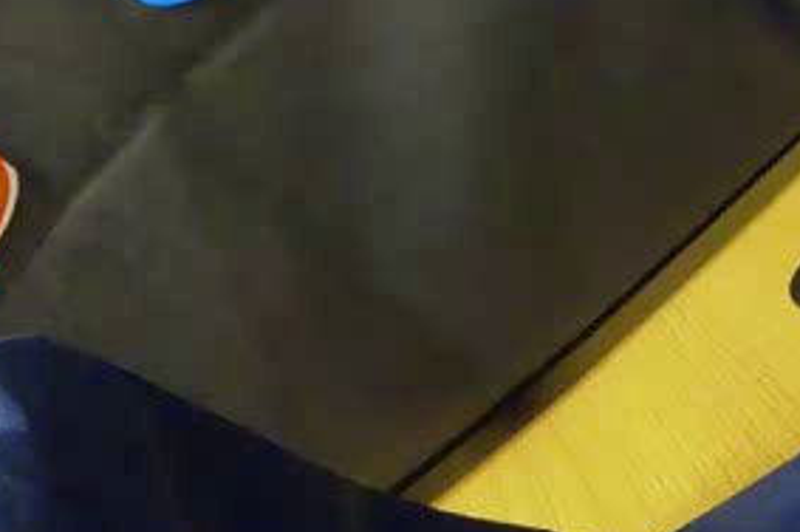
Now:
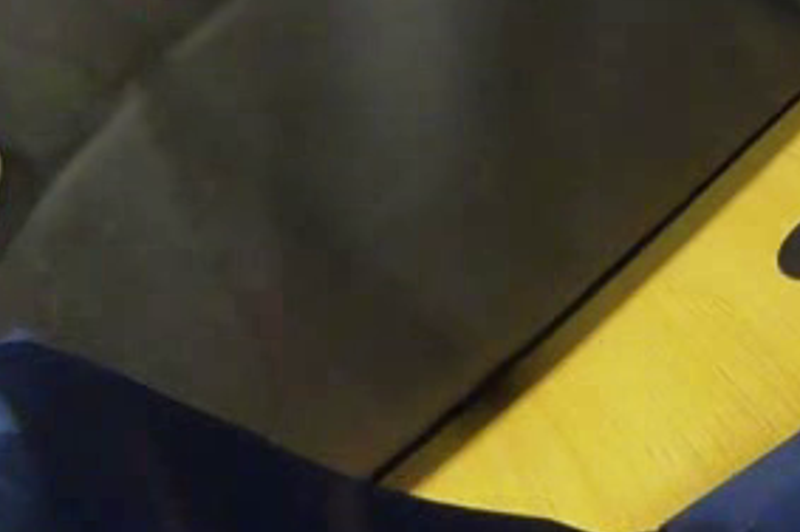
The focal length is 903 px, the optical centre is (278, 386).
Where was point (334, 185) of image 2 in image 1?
[350, 209]
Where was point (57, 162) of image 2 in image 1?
[75, 183]
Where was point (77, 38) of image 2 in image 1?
[97, 58]
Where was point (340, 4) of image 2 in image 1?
[358, 27]
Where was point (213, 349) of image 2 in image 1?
[227, 370]
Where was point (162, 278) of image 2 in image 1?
[178, 299]
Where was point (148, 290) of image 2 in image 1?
[164, 310]
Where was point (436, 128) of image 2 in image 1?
[452, 153]
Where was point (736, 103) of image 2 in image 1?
[750, 129]
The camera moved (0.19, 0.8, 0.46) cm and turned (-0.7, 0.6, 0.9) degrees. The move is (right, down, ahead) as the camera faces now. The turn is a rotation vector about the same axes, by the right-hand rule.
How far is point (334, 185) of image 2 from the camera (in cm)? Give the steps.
Match in image 1: (350, 209)
Lens distortion: too large to triangulate
Estimated depth ≈ 50.3 cm
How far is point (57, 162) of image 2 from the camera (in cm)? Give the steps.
Match in image 1: (75, 183)
Lens distortion: too large to triangulate
Estimated depth ≈ 48.2 cm
